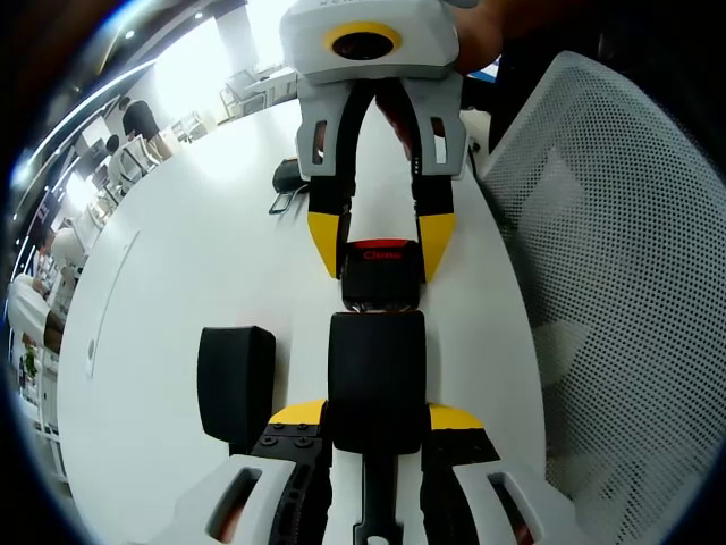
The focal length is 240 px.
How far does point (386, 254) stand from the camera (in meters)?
0.152

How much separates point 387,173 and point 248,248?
0.502 feet

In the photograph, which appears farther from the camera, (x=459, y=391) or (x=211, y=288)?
(x=211, y=288)

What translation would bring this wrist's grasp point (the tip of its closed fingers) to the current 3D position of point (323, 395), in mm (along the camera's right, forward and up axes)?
(-34, 17, -6)

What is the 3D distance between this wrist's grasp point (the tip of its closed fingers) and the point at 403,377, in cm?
2.2

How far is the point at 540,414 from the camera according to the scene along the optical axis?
11.2 centimetres

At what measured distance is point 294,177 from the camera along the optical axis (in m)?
0.213

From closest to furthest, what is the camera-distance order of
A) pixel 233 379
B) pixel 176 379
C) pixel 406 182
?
pixel 233 379 < pixel 176 379 < pixel 406 182

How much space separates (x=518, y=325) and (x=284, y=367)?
0.522ft

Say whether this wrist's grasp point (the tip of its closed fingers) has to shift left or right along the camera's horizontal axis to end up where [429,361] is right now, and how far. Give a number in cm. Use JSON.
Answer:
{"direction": "right", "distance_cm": 3.0}

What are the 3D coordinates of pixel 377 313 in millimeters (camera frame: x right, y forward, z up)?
(2, 120, -13)

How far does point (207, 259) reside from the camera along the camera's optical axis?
195mm

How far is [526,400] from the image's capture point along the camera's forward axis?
0.387ft

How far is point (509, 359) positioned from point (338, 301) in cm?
12.0

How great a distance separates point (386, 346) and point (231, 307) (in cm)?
13.1

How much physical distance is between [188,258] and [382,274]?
21.2 cm

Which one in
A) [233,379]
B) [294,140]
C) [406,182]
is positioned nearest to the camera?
[233,379]

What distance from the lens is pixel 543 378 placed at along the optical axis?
0.144 meters

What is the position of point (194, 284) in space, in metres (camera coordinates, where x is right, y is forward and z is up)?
(-0.171, 0.183, 0.003)

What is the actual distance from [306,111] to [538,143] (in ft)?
0.662

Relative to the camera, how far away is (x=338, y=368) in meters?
0.112

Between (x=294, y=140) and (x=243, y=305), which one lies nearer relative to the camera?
(x=243, y=305)

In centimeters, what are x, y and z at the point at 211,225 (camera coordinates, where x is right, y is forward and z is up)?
(-18.3, 22.0, 7.0)

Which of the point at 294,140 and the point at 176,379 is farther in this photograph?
the point at 294,140

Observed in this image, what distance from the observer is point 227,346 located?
12.1 centimetres

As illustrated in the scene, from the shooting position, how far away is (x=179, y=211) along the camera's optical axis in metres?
0.250

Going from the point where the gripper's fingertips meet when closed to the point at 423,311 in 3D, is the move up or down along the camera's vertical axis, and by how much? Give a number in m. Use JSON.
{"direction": "up", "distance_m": 0.043}
